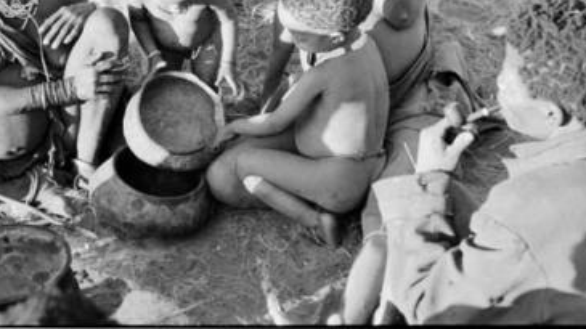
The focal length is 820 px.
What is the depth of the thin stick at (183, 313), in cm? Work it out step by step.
Edge pixels: (155, 324), (198, 323)
Physical size ≈ 17.4 cm
Apparent size = √((198 − 155)² + (324 − 323)²) = 43 px
Distance = focal length × physical size / apparent size = 820 × 17.4 / 43 = 331.8 cm
